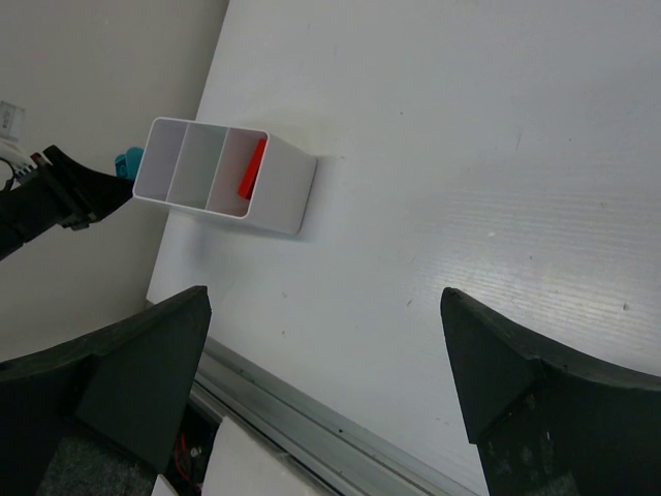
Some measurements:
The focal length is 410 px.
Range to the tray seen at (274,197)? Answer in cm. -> ~41.9 centimeters
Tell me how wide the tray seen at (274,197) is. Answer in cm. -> ~9.5 centimeters
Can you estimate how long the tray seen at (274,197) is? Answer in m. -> ~0.199 meters
